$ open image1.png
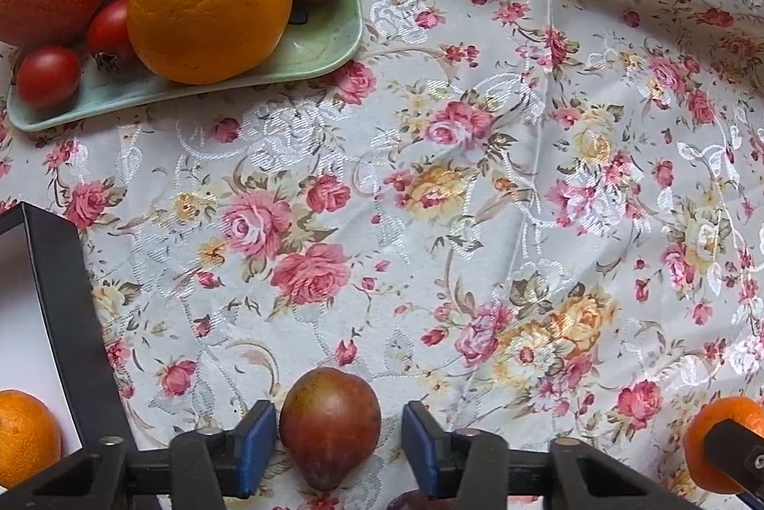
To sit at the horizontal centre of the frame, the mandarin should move right.
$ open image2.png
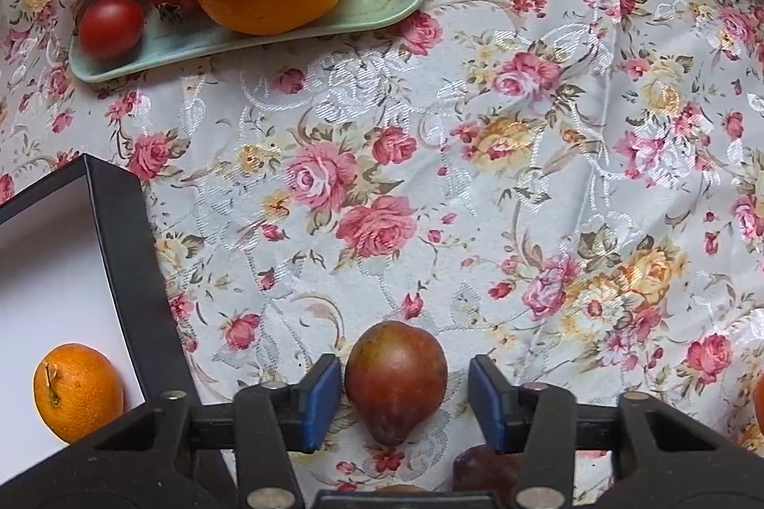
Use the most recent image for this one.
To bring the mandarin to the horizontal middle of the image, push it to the right.
